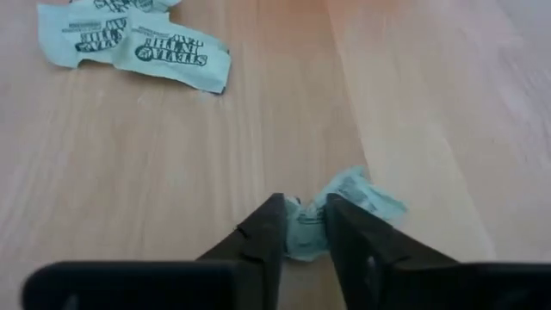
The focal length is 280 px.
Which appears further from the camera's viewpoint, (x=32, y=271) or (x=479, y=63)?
(x=479, y=63)

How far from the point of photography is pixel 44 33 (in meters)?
0.137

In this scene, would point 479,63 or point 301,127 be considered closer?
point 301,127

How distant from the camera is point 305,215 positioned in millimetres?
102

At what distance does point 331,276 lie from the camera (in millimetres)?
105

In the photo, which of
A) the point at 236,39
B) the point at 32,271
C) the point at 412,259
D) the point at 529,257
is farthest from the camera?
the point at 236,39

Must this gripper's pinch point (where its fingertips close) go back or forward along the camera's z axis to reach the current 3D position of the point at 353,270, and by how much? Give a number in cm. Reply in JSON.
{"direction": "back", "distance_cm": 3.2}

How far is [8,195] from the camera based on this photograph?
10.3cm

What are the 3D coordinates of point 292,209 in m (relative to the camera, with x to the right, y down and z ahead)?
(0.005, 0.019, 0.102)

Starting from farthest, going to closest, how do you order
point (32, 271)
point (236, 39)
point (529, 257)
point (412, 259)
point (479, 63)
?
point (479, 63) > point (236, 39) > point (529, 257) > point (32, 271) > point (412, 259)

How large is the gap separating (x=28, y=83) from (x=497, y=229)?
0.224 metres

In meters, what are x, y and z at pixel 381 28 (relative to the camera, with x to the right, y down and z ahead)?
(0.069, -0.085, 0.185)

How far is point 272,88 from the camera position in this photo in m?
0.146

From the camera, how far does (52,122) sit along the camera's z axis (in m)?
0.120

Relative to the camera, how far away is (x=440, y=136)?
0.481ft

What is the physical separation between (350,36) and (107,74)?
14.1 cm

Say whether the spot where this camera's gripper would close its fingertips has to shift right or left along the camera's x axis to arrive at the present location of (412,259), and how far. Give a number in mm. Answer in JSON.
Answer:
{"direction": "right", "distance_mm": 18}

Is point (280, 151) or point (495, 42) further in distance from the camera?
point (495, 42)

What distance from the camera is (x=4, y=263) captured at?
0.093 meters

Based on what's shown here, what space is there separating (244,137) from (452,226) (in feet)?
0.331

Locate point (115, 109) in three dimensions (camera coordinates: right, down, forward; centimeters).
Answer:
(-7.5, -2.2, 12.8)

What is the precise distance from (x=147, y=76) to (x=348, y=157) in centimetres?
10.7

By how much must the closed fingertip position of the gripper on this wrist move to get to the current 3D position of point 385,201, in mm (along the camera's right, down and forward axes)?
(33, 0, 3)

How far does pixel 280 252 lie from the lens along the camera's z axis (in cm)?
8.3

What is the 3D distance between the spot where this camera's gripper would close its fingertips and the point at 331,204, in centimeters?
1.5

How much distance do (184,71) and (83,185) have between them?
6.8 centimetres

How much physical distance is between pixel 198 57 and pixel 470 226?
0.151 metres
